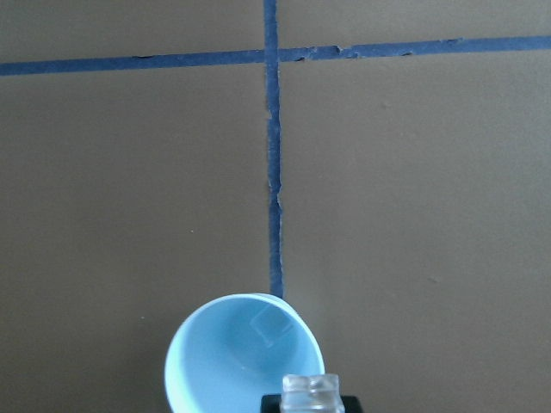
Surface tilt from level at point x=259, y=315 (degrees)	1
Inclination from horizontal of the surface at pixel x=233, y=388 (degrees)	73
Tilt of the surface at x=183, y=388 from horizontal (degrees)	85
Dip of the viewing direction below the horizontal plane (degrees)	84
